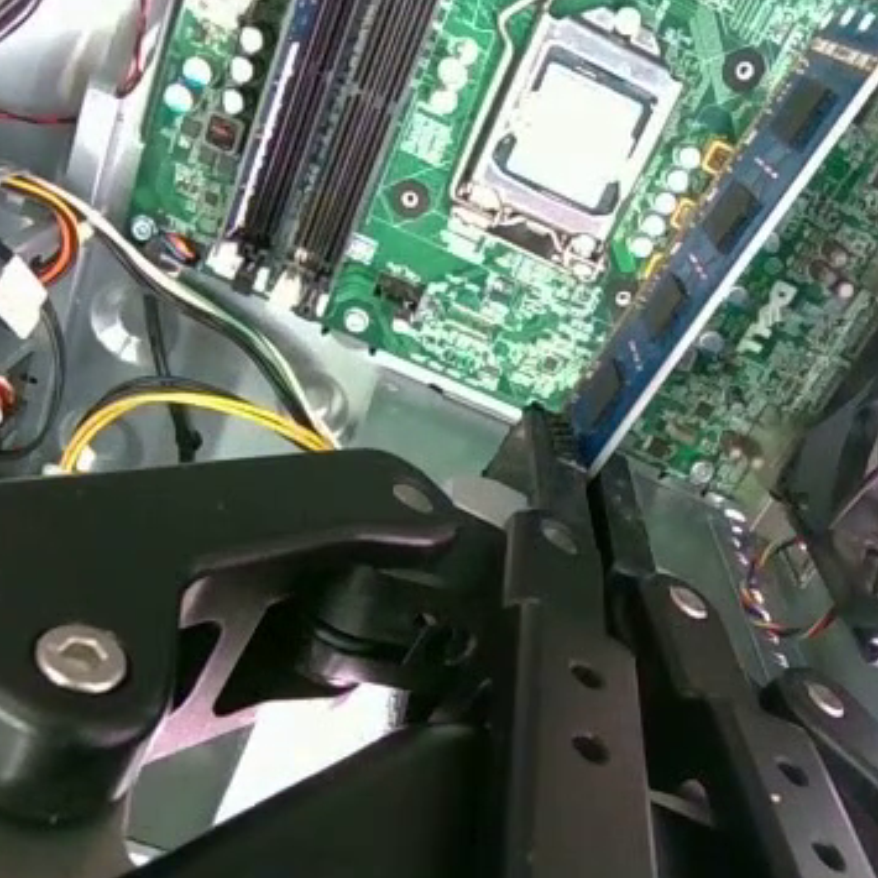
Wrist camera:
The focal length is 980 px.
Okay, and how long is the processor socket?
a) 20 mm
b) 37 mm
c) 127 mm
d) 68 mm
d
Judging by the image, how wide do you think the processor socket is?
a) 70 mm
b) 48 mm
b
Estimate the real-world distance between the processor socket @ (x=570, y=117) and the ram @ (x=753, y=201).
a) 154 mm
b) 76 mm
a
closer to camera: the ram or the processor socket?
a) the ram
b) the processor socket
a
